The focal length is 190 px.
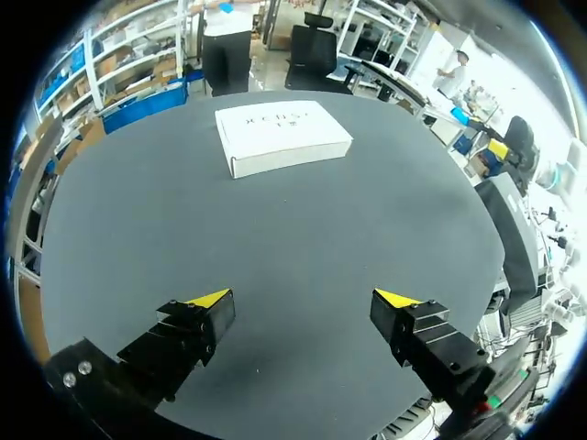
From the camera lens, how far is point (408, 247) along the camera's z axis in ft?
0.883

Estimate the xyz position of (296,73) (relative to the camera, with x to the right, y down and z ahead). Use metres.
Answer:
(-0.044, -1.232, 1.197)

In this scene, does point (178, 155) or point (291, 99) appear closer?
point (178, 155)

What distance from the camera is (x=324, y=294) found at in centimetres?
21.1

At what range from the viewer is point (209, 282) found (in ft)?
0.621

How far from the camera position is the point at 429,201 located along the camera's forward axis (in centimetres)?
33.7

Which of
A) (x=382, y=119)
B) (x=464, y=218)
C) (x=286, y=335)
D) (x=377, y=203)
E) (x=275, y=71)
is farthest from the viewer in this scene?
(x=275, y=71)

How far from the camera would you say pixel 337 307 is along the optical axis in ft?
0.676

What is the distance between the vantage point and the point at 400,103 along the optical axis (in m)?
1.528

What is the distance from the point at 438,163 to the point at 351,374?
0.559 meters

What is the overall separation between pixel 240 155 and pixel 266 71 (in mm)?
3037

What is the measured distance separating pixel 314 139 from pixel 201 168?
0.179 metres

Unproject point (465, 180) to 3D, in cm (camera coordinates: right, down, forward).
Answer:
(54.0, -15.4, 45.5)

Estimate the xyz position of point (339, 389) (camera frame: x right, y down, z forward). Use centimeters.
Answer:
(4.3, 18.4, 15.8)

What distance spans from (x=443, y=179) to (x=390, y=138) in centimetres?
18.0

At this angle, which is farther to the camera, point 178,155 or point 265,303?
point 178,155

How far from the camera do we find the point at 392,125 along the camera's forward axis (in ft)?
1.529

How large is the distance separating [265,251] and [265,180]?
109mm

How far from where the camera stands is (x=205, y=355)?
0.215ft

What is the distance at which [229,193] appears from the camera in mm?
247

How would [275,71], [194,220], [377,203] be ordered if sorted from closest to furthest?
[194,220] → [377,203] → [275,71]

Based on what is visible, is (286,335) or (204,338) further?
(286,335)

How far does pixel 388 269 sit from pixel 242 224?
7.96 inches
